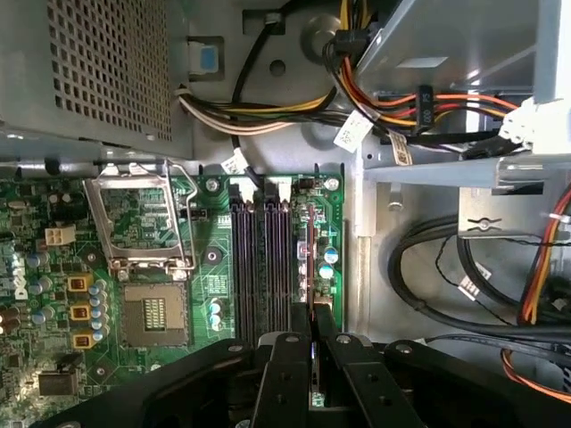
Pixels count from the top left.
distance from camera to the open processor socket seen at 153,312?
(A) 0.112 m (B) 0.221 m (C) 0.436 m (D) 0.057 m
(B)
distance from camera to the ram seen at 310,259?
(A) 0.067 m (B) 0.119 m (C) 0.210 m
(C)
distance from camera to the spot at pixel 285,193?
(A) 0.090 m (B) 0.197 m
(B)
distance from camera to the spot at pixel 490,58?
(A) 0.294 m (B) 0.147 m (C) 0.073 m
(B)
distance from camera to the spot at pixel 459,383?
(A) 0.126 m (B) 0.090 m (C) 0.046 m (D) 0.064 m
(B)
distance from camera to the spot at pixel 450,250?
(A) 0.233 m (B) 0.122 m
(A)
